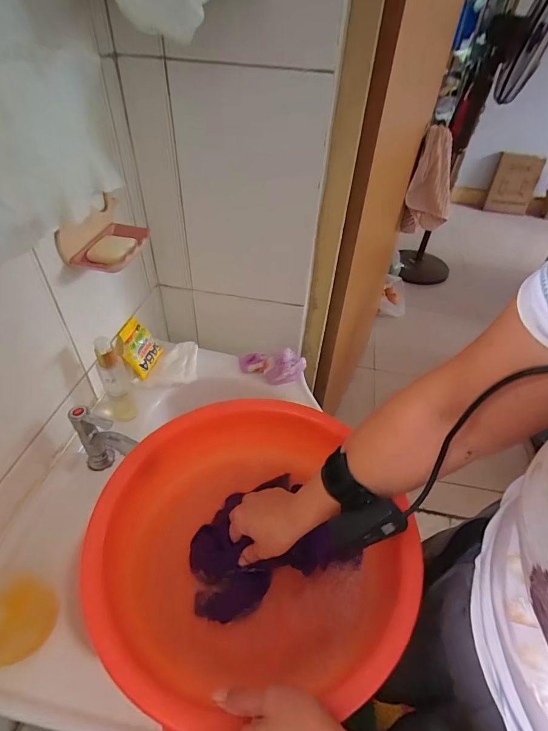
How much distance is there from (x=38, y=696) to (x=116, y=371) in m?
0.399

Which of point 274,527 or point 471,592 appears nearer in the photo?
point 471,592

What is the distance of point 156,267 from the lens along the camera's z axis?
0.802 meters

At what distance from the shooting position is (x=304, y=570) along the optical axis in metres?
0.492

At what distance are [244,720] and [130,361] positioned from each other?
562 mm

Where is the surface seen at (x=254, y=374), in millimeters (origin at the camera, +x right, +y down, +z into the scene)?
(-40, 18, 769)

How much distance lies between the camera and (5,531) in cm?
50.9

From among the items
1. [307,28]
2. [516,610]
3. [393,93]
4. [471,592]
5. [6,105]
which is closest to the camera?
[516,610]

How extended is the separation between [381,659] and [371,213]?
1.582m

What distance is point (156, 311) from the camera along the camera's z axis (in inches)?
35.17

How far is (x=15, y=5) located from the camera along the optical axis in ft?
1.258

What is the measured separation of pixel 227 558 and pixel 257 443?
0.551 ft

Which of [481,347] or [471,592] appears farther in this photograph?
[471,592]

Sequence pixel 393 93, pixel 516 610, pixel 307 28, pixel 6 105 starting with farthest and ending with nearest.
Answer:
1. pixel 393 93
2. pixel 307 28
3. pixel 6 105
4. pixel 516 610

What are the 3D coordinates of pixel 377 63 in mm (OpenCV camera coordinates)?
(154, -446, 562)

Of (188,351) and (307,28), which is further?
(188,351)

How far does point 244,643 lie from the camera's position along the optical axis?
437 mm

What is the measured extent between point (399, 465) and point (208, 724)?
265mm

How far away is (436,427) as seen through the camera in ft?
1.063

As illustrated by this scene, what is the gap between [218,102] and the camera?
2.185 ft

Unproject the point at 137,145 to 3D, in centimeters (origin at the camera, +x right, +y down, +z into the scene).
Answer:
(-24.5, -39.5, 68.2)

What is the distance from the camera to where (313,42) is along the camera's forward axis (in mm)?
502

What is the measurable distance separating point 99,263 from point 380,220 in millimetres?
1423
